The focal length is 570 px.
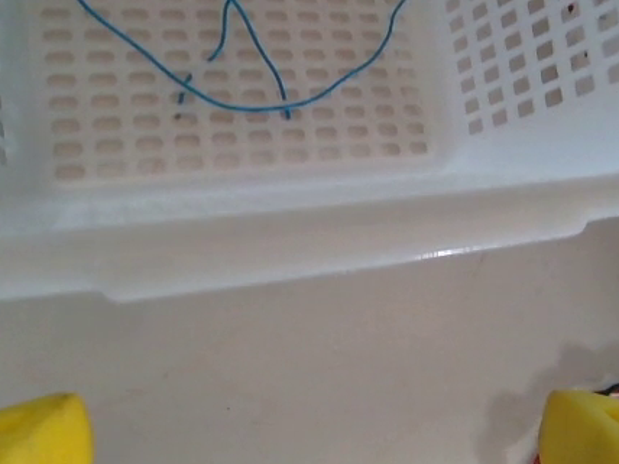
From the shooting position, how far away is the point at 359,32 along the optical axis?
0.891ft

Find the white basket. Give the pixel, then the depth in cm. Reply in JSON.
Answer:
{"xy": [450, 245], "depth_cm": 15.9}

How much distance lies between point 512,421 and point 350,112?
0.169m

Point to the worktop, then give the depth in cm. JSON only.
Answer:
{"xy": [305, 399], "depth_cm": 24.7}

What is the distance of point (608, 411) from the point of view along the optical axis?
0.082 m

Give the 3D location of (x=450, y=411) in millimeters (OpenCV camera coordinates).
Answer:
(66, 84, 269)

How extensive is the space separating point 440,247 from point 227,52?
0.143 meters

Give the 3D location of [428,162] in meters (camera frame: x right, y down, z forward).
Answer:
(0.058, -0.034, 0.276)

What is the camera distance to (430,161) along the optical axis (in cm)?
27.6

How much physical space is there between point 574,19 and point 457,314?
0.459 feet

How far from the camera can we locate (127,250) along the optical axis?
130 millimetres

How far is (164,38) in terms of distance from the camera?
240mm

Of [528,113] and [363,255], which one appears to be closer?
[363,255]

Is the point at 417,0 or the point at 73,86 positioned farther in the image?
the point at 417,0

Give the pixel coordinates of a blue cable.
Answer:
(339,83)

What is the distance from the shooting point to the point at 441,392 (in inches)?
10.57

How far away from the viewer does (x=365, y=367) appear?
0.845 ft

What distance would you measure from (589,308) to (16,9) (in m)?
0.305

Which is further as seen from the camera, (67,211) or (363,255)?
(67,211)

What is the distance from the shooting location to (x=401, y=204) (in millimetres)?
159
